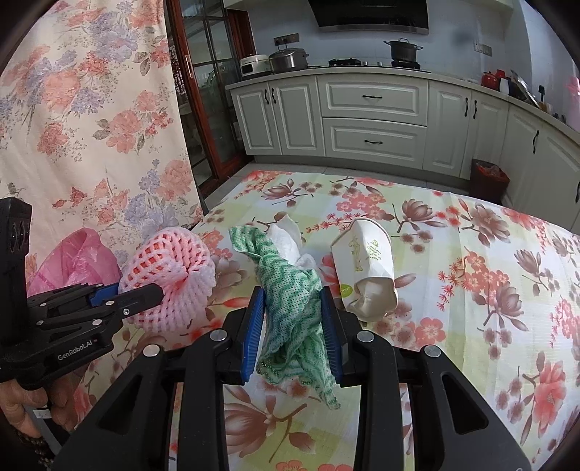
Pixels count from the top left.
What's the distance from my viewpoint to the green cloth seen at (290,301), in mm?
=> 110 mm
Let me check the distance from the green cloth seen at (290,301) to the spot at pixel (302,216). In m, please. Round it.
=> 0.21 m
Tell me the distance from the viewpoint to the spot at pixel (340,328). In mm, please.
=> 83 mm
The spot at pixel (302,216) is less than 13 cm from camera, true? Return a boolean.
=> false
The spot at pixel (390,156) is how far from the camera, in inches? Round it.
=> 54 in
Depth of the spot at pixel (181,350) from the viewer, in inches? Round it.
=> 3 in
